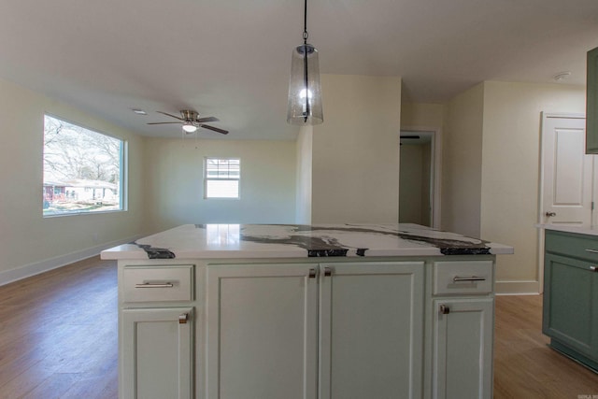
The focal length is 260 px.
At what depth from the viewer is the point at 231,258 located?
3.50 ft

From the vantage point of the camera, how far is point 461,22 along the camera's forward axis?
1.99 metres

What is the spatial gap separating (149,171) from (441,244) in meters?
6.57

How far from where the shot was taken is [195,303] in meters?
1.07

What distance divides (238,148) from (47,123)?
338cm

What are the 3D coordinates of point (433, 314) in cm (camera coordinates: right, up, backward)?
(60, -51, -116)

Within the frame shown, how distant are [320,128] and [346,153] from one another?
1.29ft

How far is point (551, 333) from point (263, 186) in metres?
5.41

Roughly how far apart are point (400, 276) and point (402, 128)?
3002 mm

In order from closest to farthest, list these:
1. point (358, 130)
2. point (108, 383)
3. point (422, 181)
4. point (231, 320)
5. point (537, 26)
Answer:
point (231, 320) < point (108, 383) < point (537, 26) < point (358, 130) < point (422, 181)

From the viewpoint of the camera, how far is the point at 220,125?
5078 millimetres

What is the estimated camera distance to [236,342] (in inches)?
43.0

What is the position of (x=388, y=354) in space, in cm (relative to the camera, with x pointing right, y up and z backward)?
(39, -68, -115)

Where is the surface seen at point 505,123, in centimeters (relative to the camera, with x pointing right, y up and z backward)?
(237, 87, -299)

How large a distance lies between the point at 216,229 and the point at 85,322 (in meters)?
1.71

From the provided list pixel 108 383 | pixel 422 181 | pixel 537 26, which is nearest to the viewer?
pixel 108 383

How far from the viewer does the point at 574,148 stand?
2.99 m

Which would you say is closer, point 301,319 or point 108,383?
point 301,319

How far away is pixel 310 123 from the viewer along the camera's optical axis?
1.62 metres

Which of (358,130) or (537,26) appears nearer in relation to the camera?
(537,26)

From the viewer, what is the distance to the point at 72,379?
157 centimetres

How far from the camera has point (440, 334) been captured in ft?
3.79

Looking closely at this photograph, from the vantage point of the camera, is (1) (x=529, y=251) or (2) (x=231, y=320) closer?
(2) (x=231, y=320)
